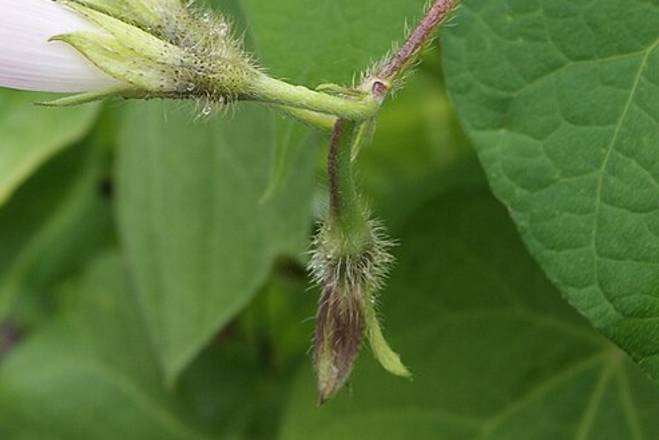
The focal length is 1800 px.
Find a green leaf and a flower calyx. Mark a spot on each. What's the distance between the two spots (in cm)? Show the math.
Green leaf: at (207, 217), depth ≈ 24.1 cm
Flower calyx: at (349, 304), depth ≈ 16.2 cm
Gap across the image ≈ 0.9 cm
Depth gap = 24.1 − 16.2 = 7.9 cm
Total distance = √(gap across the image² + depth gap²) = √(0.9² + 7.9²) = 8.0 cm
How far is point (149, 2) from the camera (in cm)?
16.8
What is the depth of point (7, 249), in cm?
31.3
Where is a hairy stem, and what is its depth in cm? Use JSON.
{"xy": [345, 193], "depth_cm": 16.3}
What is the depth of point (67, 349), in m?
0.293
